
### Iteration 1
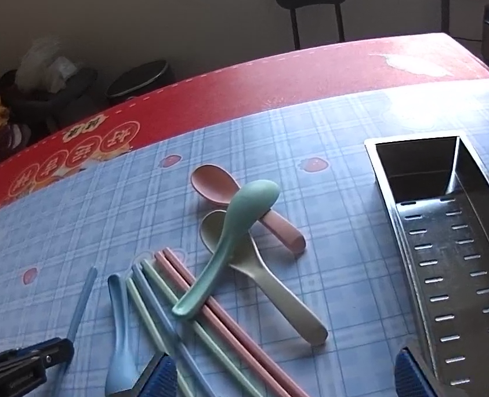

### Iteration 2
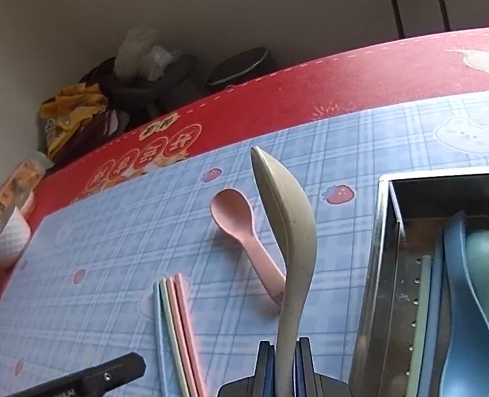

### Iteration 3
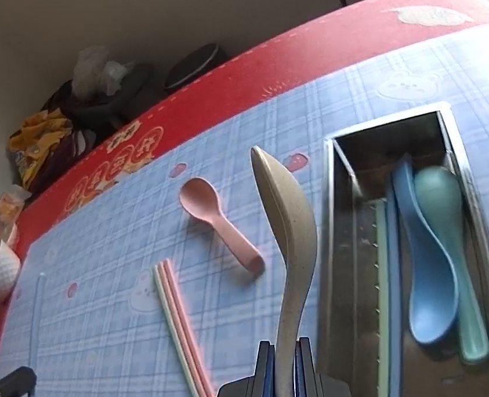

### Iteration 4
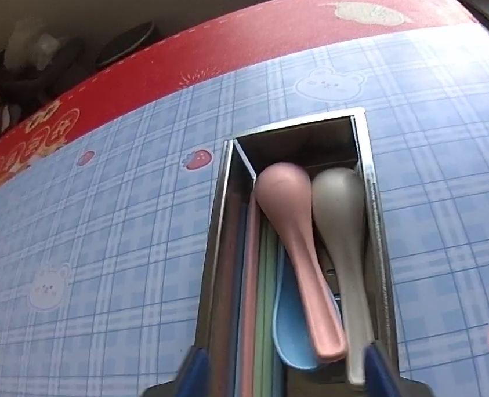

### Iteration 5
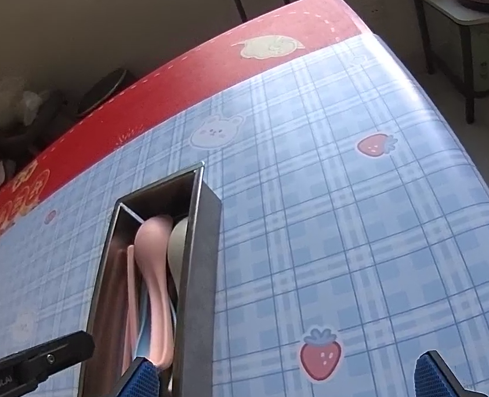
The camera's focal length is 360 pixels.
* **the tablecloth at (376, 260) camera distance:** 20 centimetres
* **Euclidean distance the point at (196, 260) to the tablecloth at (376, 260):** 11 centimetres
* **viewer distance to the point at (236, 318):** 23 centimetres
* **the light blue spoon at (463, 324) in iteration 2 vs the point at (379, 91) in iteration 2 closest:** The light blue spoon at (463, 324) in iteration 2
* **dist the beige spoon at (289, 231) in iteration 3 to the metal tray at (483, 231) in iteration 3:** 10 centimetres
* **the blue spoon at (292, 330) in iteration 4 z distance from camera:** 17 centimetres
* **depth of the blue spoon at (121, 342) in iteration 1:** 27 centimetres
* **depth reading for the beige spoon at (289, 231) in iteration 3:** 13 centimetres
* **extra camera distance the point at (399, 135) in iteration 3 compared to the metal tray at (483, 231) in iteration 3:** 9 centimetres
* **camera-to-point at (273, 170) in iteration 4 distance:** 23 centimetres
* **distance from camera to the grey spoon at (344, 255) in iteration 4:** 19 centimetres
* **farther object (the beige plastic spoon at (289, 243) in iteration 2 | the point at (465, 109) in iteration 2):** The point at (465, 109) in iteration 2
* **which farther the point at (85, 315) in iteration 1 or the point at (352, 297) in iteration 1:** The point at (85, 315) in iteration 1
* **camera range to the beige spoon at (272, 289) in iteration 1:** 25 centimetres
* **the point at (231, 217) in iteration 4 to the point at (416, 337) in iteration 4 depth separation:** 6 centimetres
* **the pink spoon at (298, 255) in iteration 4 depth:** 19 centimetres
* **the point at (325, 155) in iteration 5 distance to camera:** 28 centimetres
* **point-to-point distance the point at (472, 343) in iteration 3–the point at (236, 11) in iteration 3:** 129 centimetres
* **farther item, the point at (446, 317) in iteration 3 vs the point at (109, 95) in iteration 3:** The point at (109, 95) in iteration 3
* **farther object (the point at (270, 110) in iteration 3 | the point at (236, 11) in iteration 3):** The point at (236, 11) in iteration 3
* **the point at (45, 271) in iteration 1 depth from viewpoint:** 37 centimetres
